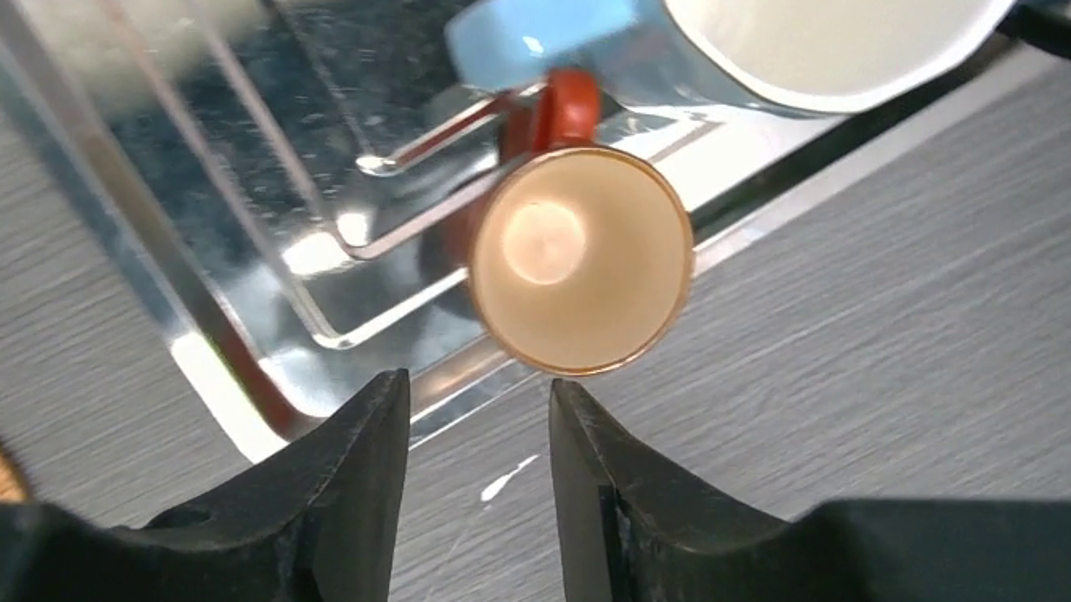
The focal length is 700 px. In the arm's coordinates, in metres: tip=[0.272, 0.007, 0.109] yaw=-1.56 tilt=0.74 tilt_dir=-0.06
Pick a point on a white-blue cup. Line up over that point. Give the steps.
White-blue cup: pixel (647, 28)
Where the gripper would land: (459, 323)
Gap right in the picture ≈ 0.034 m
Gap up in the picture ≈ 0.076 m
Picture right, in the arm's axes = (cos(yaw), sin(yaw)) = (cos(-1.56), sin(-1.56)) = (0.011, -1.000)
Picture up, in the arm's axes = (-sin(yaw), cos(yaw)) = (1.000, 0.011)
Move = gap right * picture right + gap up * picture up = 0.034 * (0.011, -1.000) + 0.076 * (1.000, 0.011) = (0.076, -0.033) m
Goal = tip + move = (0.272, 0.007) + (0.076, -0.033) = (0.348, -0.026) m
Distance to move = sqrt(0.076^2 + (-0.033)^2) = 0.083 m
Lined up before the move (within 0.02 m)? 0.083 >= 0.02, so no
